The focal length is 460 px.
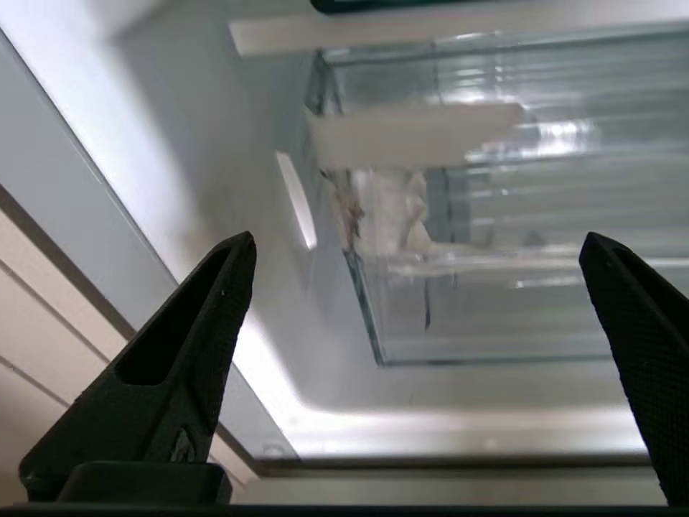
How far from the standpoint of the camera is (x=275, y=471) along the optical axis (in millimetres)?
270

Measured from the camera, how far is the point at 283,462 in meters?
0.27

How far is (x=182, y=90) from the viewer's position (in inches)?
4.60

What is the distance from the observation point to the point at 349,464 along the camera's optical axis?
0.26 m

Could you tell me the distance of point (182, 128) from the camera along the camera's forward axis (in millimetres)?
123

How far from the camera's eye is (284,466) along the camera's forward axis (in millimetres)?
268

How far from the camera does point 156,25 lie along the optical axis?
10.4cm

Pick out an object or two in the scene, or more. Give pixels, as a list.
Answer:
- fridge drawer (567, 301)

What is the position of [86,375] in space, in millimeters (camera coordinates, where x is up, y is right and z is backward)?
(-60, -132, -245)

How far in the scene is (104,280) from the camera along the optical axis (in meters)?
0.15

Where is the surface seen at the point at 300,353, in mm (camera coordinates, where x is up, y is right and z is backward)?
(-42, -19, -205)
